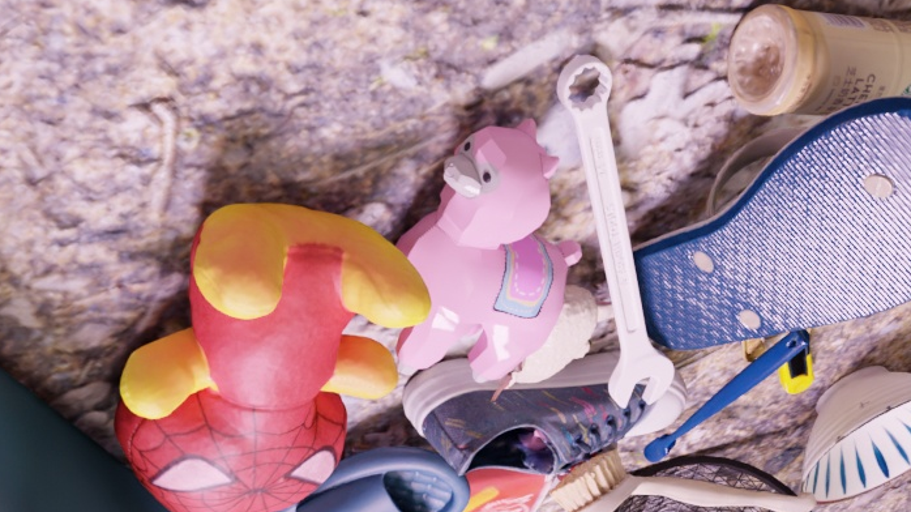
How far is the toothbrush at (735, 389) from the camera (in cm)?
87.7
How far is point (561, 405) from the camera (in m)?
0.819
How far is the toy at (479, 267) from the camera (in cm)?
67.2
